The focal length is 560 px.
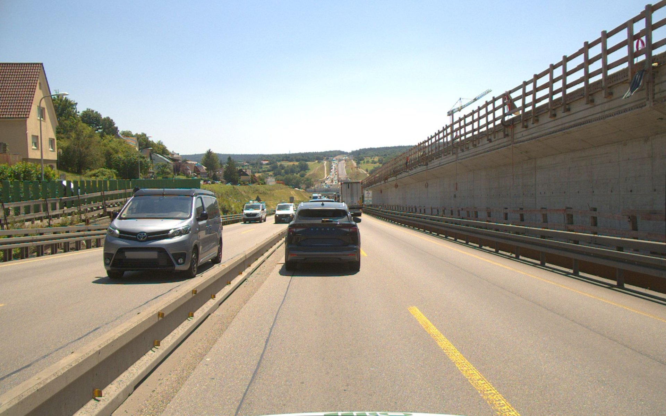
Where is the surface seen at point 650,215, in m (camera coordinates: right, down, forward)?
(7.34, 0.25, 13.15)

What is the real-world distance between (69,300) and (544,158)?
64.3 ft

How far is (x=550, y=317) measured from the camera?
793 centimetres

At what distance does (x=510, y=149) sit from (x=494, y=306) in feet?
58.1

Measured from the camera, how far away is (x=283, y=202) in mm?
56244

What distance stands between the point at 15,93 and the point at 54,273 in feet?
148

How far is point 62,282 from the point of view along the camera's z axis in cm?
1168

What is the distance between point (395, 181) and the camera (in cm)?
6562

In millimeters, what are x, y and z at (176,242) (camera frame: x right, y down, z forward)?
(-3669, 811, 12655)

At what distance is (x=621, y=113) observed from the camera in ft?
51.1

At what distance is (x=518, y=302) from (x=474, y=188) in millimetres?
25875

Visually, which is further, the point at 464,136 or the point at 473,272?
the point at 464,136

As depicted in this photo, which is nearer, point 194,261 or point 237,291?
point 237,291

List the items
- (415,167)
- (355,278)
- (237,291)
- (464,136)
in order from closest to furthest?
(237,291), (355,278), (464,136), (415,167)

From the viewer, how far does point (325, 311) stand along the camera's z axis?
8.17 metres

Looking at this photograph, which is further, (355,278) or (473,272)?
(473,272)

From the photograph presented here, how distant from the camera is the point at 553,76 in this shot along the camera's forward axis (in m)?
19.7

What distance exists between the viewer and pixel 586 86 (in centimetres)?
1706

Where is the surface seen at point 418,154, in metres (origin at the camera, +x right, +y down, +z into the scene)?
(6.71, -4.05, 47.16)

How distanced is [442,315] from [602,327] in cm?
207

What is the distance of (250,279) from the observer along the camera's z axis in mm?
11865

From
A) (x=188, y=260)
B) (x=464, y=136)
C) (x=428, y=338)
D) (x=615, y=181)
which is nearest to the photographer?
(x=428, y=338)

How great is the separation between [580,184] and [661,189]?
15.7 ft
